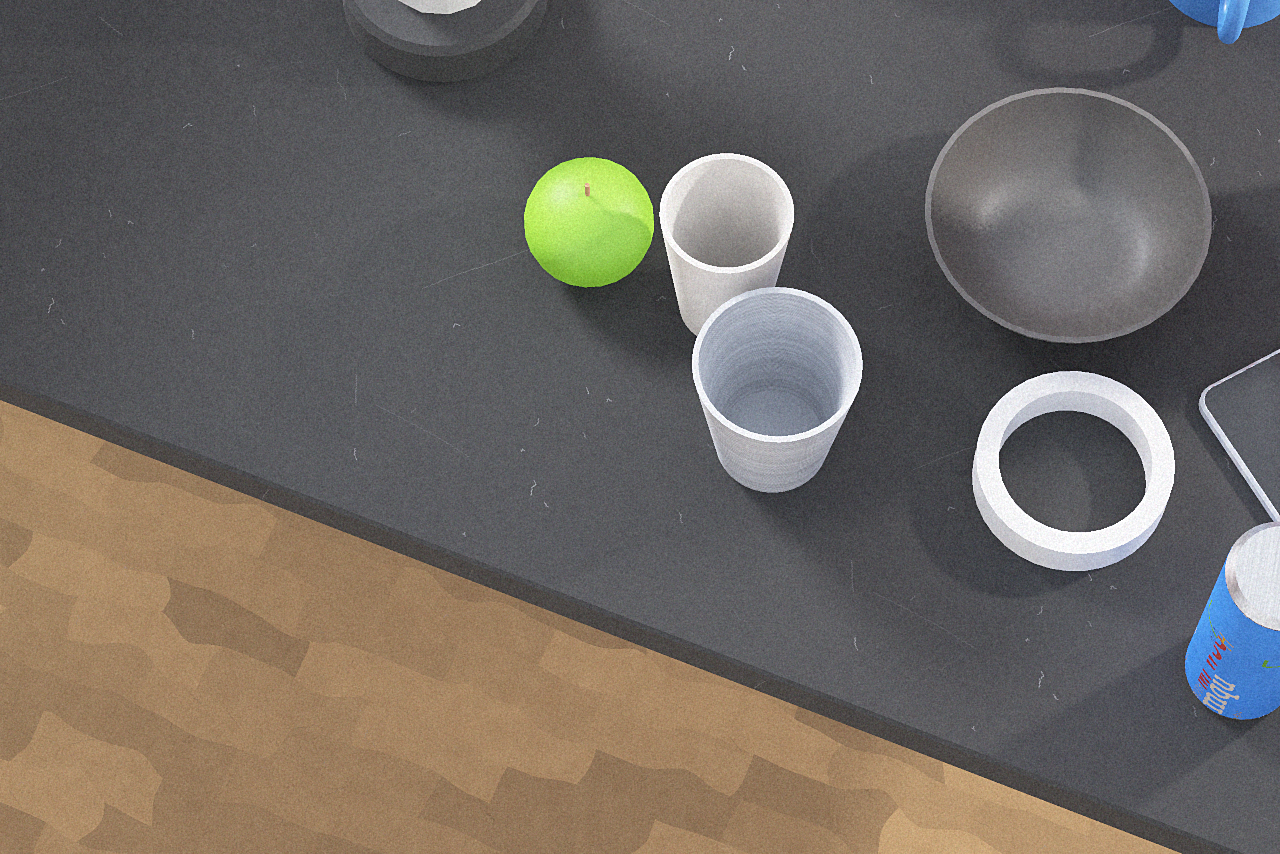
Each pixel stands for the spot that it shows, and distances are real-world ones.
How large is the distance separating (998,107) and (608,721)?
2.752 ft

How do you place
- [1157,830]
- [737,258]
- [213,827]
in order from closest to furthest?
[1157,830]
[737,258]
[213,827]

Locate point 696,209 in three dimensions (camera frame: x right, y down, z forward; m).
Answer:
(0.028, -0.108, 1.620)

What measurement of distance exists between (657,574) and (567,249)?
16.9 cm

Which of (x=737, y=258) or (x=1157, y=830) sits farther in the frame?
(x=737, y=258)

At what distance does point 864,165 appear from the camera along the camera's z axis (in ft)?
5.581

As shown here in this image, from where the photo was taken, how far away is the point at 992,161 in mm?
1681

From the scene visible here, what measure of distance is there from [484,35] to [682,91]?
0.110 metres

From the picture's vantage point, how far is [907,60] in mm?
1726

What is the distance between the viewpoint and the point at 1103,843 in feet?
7.694

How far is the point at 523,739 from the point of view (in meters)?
2.380

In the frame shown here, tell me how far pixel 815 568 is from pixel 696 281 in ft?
0.509

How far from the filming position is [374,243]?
1686mm

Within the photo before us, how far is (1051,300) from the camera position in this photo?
166.5 cm

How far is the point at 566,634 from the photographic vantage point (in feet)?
7.915

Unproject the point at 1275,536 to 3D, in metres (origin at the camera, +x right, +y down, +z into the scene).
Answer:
(0.287, 0.050, 1.473)

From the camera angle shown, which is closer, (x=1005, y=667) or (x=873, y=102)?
(x=1005, y=667)

